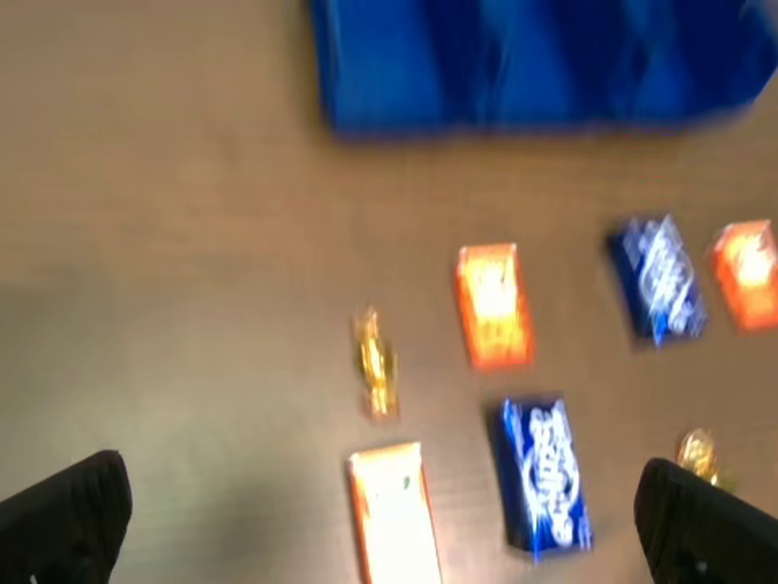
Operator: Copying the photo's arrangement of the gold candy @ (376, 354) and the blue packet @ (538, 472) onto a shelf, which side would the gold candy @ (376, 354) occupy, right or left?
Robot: left
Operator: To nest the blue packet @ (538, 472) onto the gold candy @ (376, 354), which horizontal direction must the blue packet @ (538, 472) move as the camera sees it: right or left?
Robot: left
